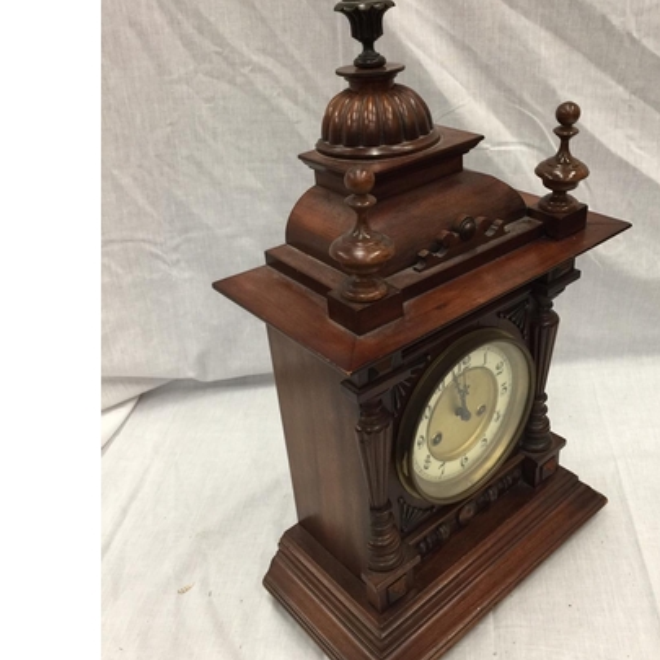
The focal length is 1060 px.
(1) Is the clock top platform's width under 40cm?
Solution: Yes
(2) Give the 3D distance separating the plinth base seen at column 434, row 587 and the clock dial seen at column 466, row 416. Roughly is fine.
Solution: 13cm
